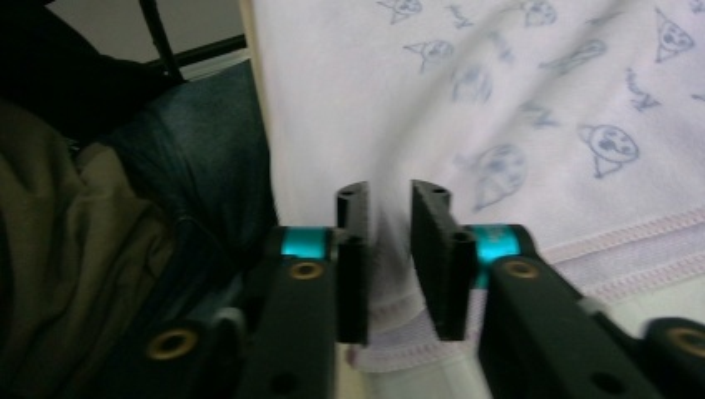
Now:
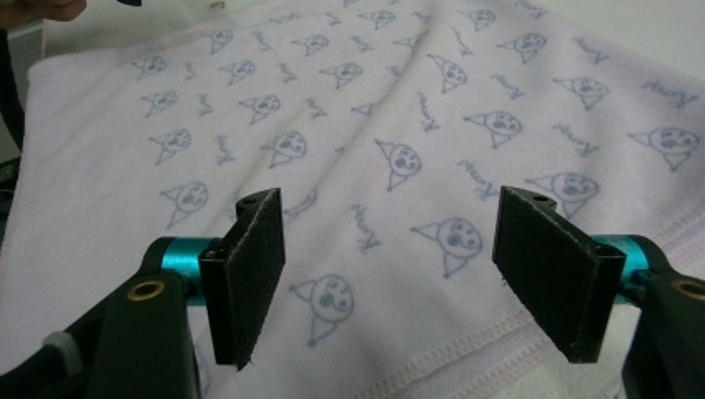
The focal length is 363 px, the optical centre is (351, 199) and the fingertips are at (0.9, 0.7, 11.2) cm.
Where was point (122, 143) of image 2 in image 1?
[351, 5]
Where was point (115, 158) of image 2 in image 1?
[348, 17]
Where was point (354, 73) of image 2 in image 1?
out of view
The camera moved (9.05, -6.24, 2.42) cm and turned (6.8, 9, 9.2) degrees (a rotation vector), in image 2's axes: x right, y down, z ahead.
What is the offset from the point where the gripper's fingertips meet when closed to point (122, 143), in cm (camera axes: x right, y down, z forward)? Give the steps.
Match in image 1: (351, 5)
Lens distortion: small
Without the rotation = (351, 5) rotated by (-6.8, -9, -9.2) degrees = (268, 61)
Disparity in x = 268 − 122 = 146 px
Pixels from centre = 268 − 351 = -83 px
Depth = (focal length × move right − pixels from centre × move ahead) / disparity = (363 × 9.05 − (-83) × 2.42) / 146 = (3285.15 − (-200.86)) / 146 = 3486.01 / 146 = 23.9 cm
Right of the camera ≈ -15.3 cm
Down from the camera ≈ -3.7 cm
From the fingertips = (right, down, depth) − fingertips = (-15.3, -3.7, 23.9) − (0.9, 0.7, 11.2) = (-16.2, -4.4, 12.7) cm
Between the fingers? no
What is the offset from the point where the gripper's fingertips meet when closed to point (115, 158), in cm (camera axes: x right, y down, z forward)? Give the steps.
Match in image 1: (348, 17)
Lens distortion: small
Without the rotation = (348, 17) rotated by (-6.8, -9, -9.2) degrees = (267, 72)
Disparity in x = 267 − 115 = 152 px
Pixels from centre = 267 − 351 = -84 px
Depth = (focal length × move right − pixels from centre × move ahead) / disparity = (363 × 9.05 − (-84) × 2.42) / 152 = (3285.15 − (-203.28)) / 152 = 3488.43 / 152 = 23.0 cm
Right of the camera = (x − centre x) × depth / focal length = (115 − 351) × 23.0 / 363 = -15.0 cm
Down from the camera = (y − centre y) × depth / focal length = (158 − 199) × 23.0 / 363 = -2.6 cm
From the fingertips = (right, down, depth) − fingertips = (-15.0, -2.6, 23.0) − (0.9, 0.7, 11.2) = (-15.9, -3.3, 11.8) cm
Between the fingers? no
